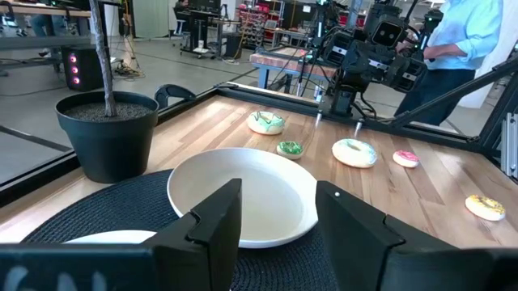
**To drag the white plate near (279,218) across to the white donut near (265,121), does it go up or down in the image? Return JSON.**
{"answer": "up"}

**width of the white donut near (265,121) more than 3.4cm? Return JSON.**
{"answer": true}

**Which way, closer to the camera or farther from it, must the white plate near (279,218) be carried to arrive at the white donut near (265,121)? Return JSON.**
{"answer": "farther"}

